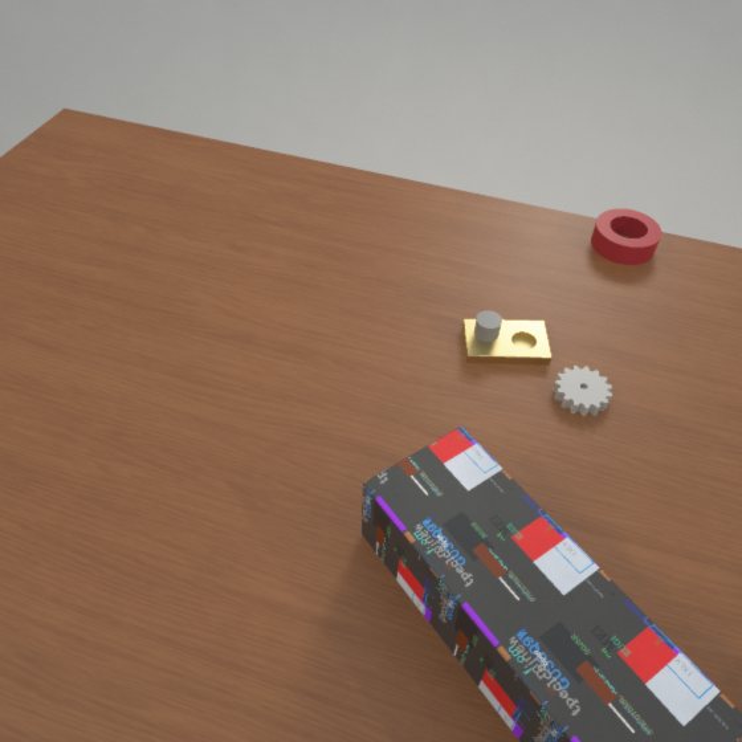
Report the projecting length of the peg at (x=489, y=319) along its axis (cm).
about 1.4 cm
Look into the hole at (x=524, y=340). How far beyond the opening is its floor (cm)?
about 0.5 cm
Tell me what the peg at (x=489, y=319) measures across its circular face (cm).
about 1.9 cm
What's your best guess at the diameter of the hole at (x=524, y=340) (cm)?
about 1.9 cm
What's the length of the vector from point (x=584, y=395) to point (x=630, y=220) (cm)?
about 21.2 cm
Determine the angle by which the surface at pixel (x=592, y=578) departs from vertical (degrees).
about 90 deg
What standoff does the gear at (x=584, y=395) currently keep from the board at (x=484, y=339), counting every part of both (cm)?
about 1.3 cm
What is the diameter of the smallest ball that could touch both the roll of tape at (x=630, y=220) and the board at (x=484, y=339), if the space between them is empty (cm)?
about 11.1 cm
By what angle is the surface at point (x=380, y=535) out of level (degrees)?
about 90 deg
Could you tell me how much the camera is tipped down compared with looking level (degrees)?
about 48 deg
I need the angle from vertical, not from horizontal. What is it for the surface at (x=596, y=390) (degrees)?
about 90 deg
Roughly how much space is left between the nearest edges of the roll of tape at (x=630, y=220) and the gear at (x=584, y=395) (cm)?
about 14.0 cm
